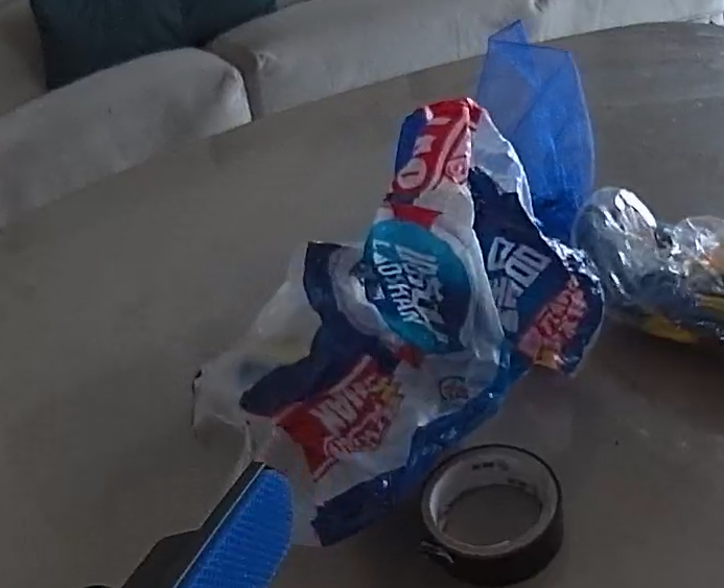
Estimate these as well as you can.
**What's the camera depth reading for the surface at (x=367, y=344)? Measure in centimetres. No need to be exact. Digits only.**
23

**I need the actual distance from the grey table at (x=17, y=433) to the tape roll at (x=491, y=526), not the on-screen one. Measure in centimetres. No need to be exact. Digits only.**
26

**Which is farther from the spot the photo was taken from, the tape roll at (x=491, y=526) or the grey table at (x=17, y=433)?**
grey table

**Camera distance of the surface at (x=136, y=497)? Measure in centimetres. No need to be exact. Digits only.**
26

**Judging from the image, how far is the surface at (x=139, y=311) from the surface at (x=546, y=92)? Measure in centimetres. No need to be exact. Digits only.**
27

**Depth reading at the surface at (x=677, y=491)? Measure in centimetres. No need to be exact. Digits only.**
20

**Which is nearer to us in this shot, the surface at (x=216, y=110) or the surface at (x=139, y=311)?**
surface at (x=139, y=311)

